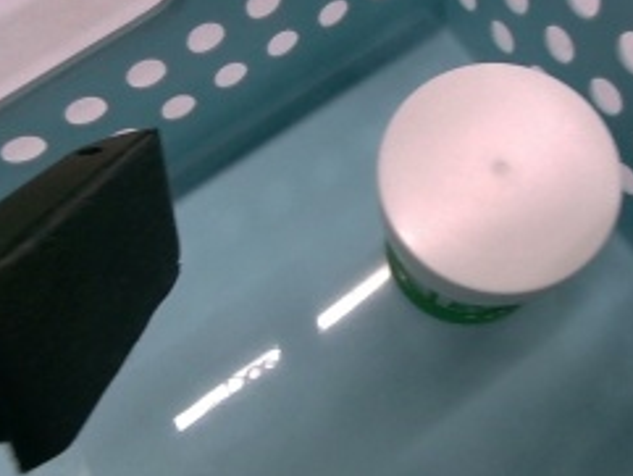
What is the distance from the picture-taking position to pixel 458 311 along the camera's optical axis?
12.6cm

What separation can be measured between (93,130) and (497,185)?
0.09 m

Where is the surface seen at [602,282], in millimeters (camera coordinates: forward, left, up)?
(133, -71, -11)

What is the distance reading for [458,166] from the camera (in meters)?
0.09

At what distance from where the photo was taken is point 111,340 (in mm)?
79

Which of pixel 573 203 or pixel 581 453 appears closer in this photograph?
pixel 573 203

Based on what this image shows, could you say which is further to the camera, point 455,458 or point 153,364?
point 153,364

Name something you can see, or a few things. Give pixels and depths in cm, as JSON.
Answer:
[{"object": "white-lidded jar", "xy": [497, 182], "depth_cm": 8.9}]

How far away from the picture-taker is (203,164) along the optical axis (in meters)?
0.16

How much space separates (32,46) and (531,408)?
0.17 m

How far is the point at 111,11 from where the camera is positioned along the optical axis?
0.596 feet

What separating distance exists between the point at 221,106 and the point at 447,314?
78 mm

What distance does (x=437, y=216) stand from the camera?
0.09 meters

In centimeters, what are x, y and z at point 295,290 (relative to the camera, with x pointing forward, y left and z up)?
(14.8, 0.5, -1.3)

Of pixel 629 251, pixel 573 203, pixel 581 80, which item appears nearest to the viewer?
pixel 573 203

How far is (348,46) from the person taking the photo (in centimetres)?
15.6

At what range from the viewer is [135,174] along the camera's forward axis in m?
0.08
